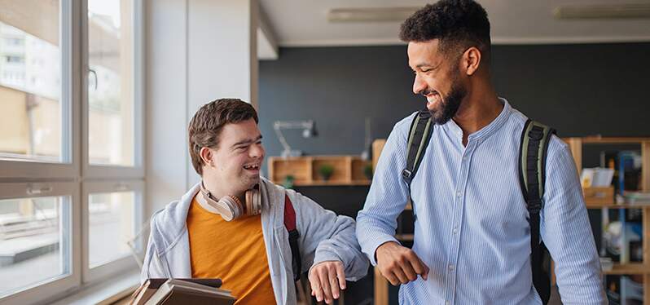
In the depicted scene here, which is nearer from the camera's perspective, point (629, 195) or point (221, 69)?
point (221, 69)

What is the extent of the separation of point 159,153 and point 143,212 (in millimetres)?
377

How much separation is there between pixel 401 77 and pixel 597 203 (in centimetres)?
295

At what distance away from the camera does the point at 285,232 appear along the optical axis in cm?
186

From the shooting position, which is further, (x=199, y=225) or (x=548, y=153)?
(x=199, y=225)

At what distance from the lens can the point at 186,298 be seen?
1.33 m

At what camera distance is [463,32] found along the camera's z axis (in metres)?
1.57

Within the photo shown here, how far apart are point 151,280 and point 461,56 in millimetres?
935

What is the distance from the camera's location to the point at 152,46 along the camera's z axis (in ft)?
12.8

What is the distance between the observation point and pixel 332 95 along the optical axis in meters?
7.43

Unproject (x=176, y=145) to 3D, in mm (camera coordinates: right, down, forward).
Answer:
(-934, -44, 3873)

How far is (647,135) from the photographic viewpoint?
7375mm

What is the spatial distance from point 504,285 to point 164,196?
2753 millimetres

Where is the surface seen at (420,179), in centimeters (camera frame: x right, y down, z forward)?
(25, 7, 162)

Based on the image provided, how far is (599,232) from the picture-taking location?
23.7 feet

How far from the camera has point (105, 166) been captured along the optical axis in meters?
3.19

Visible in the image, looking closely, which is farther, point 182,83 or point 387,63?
point 387,63

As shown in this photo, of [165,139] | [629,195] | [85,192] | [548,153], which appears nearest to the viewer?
[548,153]

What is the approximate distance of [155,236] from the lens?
187 cm

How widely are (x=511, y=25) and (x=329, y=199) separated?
9.32ft

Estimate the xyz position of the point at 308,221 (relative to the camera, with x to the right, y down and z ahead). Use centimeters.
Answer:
(-5, 21, 192)

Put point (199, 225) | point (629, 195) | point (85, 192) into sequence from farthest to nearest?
point (629, 195), point (85, 192), point (199, 225)

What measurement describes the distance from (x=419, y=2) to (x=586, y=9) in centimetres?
162
